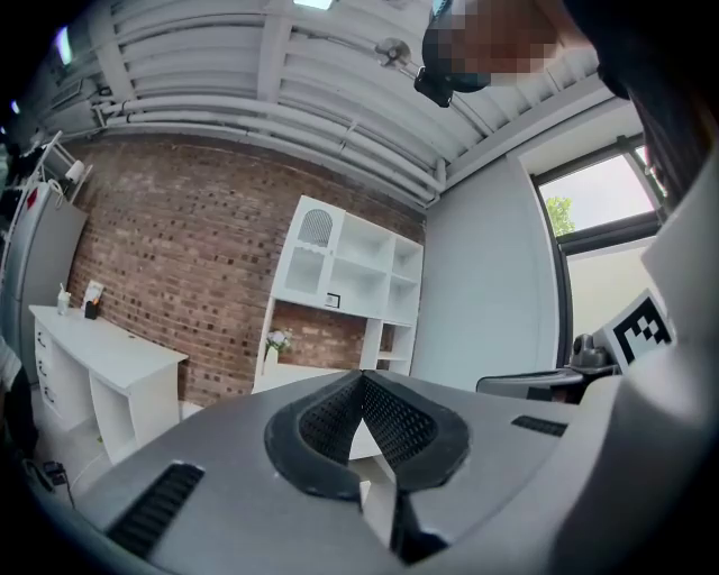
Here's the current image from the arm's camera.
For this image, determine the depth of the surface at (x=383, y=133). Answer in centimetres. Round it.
It's about 123 centimetres away.
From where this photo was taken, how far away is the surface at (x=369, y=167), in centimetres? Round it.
Close to 124 centimetres.
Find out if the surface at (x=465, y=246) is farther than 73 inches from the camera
Nope
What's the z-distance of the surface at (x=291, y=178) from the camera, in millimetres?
It's roughly 1196 millimetres from the lens.
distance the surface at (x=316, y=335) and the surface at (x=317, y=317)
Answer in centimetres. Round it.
It comes to 13 centimetres.
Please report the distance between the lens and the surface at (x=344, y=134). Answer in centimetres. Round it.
That's 97 centimetres.
